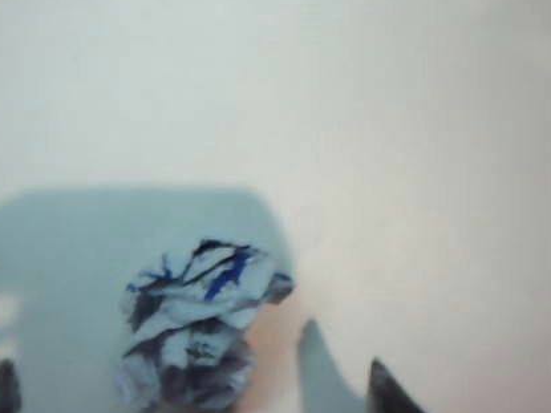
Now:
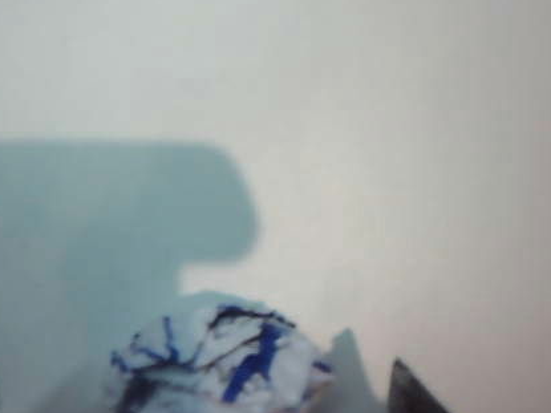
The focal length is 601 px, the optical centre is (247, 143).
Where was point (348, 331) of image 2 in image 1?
[314, 261]
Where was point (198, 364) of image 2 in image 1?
[187, 279]
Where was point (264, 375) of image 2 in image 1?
[235, 281]
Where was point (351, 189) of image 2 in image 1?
[307, 150]
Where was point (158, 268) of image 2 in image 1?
[161, 227]
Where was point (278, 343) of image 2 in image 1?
[247, 261]
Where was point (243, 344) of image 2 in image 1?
[220, 263]
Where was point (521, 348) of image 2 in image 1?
[456, 263]
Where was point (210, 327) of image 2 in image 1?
[195, 254]
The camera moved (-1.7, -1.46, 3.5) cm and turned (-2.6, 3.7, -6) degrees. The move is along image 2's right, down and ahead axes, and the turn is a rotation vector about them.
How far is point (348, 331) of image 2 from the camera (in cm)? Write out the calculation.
In image 1: (314, 261)
Lens distortion: small
With the camera's turn undone = (314, 261) rotated by (2.6, -3.7, 6) degrees = (264, 237)
Shift in y = 237 - 331 = -94 px
Pixels from centre = 237 - 143 = 94 px
Depth = (focal length × move down - pixels from centre × move ahead) / shift = (601 × (-1.46) - 94 × 3.5) / (-94) = (-877.46 - 329) / (-94) = -1206.46 / (-94) = 12.8 cm
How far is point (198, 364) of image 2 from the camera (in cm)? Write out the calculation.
In image 1: (187, 279)
Lens distortion: small
With the camera's turn undone = (187, 279) rotated by (2.6, -3.7, 6) degrees = (136, 243)
Shift in y = 243 - 364 = -121 px
Pixels from centre = 243 - 143 = 100 px
Depth = (focal length × move down - pixels from centre × move ahead) / shift = (601 × (-1.46) - 100 × 3.5) / (-121) = (-877.46 - 350) / (-121) = -1227.46 / (-121) = 10.1 cm
